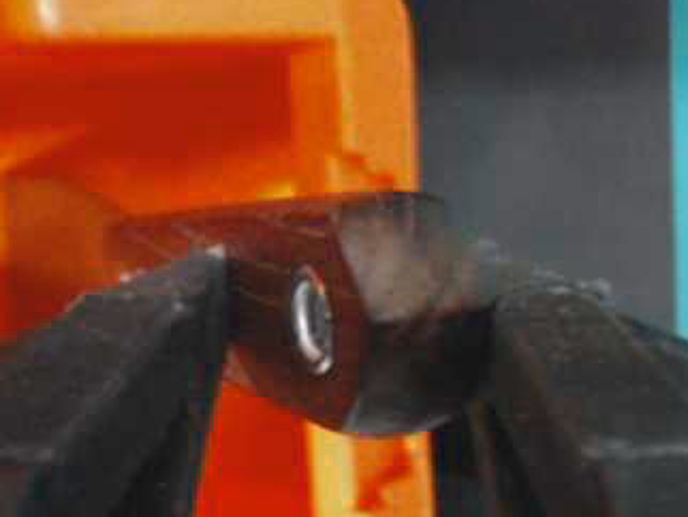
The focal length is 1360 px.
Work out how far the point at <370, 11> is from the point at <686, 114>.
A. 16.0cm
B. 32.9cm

A

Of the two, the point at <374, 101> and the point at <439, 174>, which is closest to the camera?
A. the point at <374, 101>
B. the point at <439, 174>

A

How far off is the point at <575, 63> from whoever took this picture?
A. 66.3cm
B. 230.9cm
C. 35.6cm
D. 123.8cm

C

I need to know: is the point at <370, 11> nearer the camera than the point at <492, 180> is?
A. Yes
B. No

A

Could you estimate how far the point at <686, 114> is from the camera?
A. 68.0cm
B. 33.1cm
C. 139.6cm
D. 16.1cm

B

